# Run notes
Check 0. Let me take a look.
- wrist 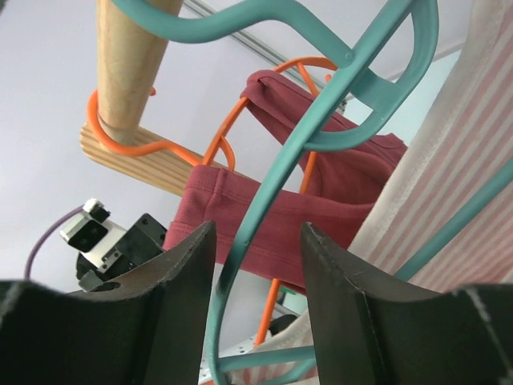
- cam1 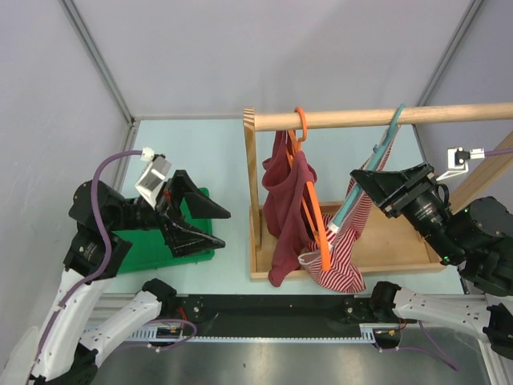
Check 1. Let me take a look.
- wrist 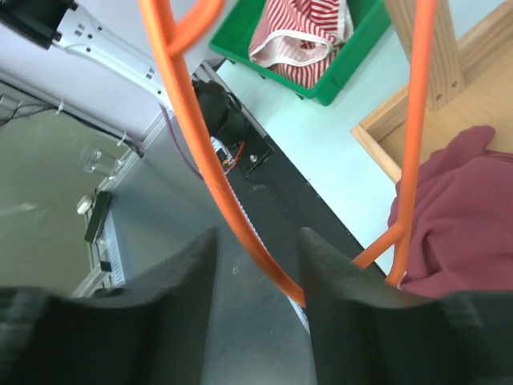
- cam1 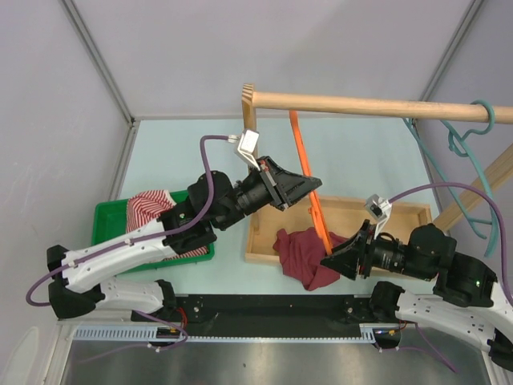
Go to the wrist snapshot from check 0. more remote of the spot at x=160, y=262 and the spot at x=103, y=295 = the spot at x=160, y=262
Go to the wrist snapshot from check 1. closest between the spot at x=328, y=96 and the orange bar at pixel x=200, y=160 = the orange bar at pixel x=200, y=160
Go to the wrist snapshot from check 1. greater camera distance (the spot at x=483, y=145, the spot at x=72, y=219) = the spot at x=72, y=219
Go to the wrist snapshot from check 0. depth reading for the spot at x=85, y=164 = 30.9 inches
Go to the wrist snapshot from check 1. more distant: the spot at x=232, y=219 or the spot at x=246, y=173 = the spot at x=246, y=173
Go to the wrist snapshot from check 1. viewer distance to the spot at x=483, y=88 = 15.1 inches
